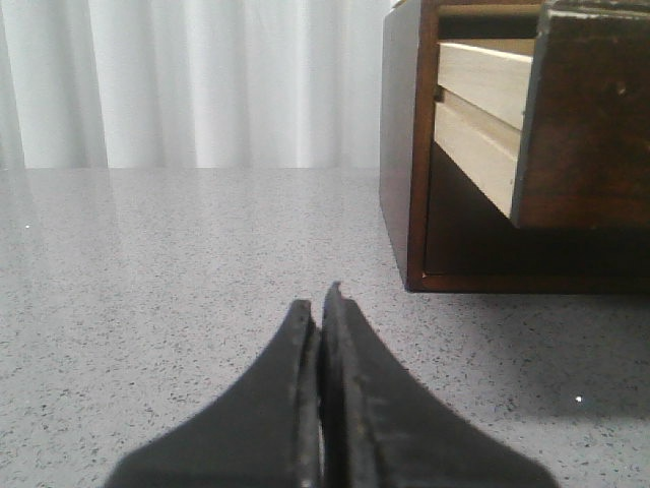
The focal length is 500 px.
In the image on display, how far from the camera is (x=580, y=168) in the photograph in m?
0.180

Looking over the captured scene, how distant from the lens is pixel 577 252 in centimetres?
35.7

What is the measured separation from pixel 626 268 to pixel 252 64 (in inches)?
21.58

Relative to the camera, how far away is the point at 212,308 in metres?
0.352

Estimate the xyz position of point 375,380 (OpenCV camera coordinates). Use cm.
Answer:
(0.7, 2.4, 7.5)

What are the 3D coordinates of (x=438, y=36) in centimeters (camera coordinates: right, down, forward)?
(7.1, -11.7, 31.6)

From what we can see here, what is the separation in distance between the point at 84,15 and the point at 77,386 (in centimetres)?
60.4

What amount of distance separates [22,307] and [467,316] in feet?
1.022

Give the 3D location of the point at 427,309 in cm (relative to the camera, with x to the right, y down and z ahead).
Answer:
(7.0, 6.1, 34.7)

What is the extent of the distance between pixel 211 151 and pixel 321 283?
442 millimetres

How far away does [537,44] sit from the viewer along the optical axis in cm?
17.1

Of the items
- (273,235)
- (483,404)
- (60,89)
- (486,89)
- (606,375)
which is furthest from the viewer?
(60,89)

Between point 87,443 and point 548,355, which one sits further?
point 548,355

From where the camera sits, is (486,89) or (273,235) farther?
(273,235)

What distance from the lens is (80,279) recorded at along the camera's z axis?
0.402 meters

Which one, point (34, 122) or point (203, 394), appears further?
point (34, 122)

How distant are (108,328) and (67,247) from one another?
0.178 metres

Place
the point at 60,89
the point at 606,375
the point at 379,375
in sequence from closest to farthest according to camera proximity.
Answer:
the point at 379,375 → the point at 606,375 → the point at 60,89

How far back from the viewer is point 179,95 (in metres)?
0.734

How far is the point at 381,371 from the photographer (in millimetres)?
78

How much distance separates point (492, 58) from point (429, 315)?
178 mm

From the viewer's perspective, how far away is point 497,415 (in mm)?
247

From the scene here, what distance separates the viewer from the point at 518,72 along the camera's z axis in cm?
19.0
